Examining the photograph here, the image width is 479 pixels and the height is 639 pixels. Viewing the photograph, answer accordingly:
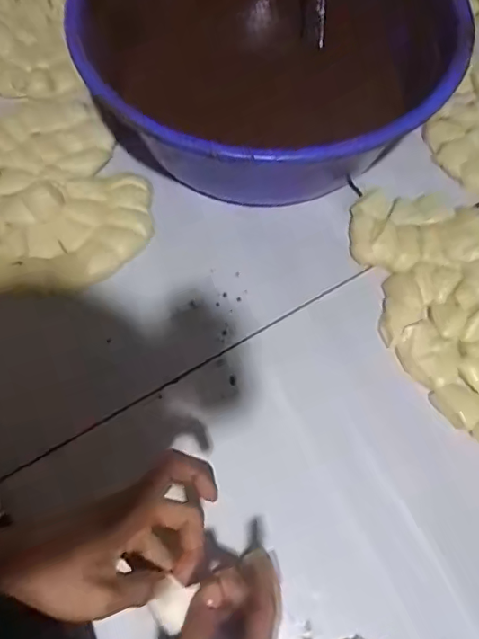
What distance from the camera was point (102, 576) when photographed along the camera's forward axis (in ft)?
1.126

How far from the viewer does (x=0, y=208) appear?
58.0 cm

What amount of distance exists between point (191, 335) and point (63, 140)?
0.300 meters

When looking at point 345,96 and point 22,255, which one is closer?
point 22,255

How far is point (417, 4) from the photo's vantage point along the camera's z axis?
610mm

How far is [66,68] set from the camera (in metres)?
0.651

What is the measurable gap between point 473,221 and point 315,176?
0.616ft

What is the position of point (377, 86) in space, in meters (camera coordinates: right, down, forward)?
(0.187, -0.315, 0.685)

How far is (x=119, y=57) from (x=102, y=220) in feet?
0.698

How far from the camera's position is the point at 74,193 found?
58.7 cm

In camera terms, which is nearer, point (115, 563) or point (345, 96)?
point (115, 563)

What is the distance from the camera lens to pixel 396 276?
56.5 centimetres

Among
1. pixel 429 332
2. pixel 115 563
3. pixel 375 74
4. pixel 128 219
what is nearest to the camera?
pixel 115 563

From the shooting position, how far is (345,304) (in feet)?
1.837

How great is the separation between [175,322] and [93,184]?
0.650ft

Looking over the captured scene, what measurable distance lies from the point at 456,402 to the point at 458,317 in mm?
92

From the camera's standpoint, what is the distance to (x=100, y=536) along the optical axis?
35.0 centimetres

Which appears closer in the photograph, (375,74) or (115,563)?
(115,563)

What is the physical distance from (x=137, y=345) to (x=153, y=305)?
0.047 metres

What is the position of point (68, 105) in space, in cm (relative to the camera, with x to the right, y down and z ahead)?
(-21.8, -27.4, 64.4)

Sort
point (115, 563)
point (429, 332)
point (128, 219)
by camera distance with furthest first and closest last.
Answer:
point (128, 219), point (429, 332), point (115, 563)

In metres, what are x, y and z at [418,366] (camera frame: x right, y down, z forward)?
(0.184, 0.047, 0.525)

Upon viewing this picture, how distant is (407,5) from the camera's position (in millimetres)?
618
